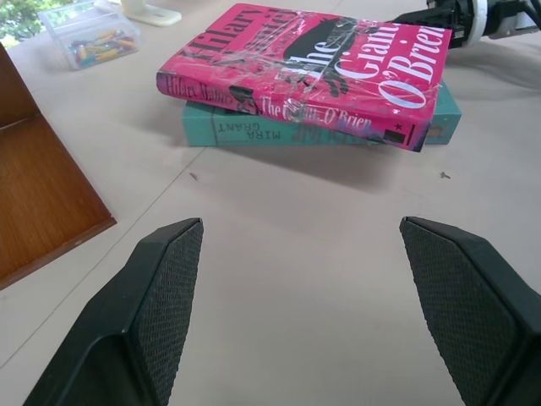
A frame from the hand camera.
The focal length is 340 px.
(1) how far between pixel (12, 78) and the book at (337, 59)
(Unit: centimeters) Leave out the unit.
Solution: 29.1
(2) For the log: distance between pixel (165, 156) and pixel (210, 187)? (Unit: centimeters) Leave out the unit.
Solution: 5.8
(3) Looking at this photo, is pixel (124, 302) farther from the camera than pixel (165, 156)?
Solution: No
